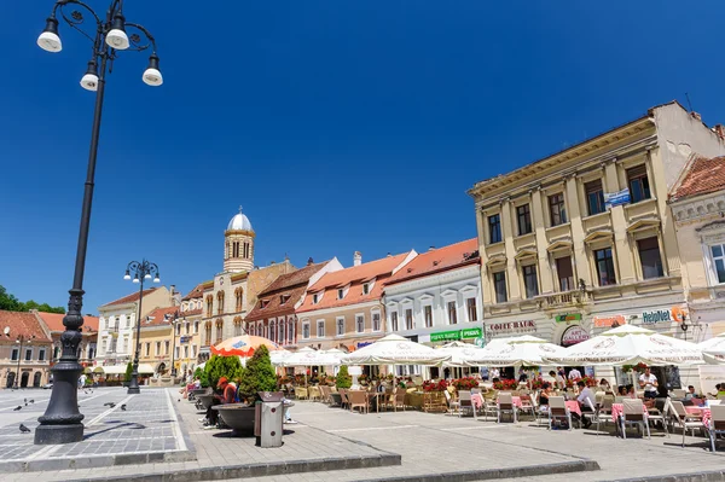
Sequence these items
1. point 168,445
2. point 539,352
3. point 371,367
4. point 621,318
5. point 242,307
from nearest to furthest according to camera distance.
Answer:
point 168,445
point 539,352
point 621,318
point 371,367
point 242,307

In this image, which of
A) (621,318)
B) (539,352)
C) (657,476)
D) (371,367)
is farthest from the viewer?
(371,367)

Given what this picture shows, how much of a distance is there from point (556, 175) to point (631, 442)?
57.6 feet

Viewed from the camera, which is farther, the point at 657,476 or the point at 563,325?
the point at 563,325

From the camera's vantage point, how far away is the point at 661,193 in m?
22.2

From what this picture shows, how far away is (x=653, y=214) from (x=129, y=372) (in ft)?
189

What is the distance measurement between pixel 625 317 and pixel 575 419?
988 centimetres

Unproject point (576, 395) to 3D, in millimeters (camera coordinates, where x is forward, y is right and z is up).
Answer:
(16047, 6547, -4721)

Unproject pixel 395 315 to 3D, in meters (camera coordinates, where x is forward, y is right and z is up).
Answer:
(37.12, 2.35, -5.29)

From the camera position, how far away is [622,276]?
76.0 feet

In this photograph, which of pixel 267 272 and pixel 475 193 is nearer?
pixel 475 193

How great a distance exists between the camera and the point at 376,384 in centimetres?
2297

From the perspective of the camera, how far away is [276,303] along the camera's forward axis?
175 ft

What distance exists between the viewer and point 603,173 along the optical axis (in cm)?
2461

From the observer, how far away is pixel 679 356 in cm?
1316

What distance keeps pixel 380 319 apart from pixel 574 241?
55.1ft

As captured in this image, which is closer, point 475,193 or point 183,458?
point 183,458

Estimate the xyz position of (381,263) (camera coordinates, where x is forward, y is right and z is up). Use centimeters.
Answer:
(4431, 158, -194)

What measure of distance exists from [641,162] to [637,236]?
10.8 feet

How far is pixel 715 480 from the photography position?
7750 mm

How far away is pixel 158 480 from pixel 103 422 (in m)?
7.53

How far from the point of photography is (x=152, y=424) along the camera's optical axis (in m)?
12.9

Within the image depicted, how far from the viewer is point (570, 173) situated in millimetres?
25969
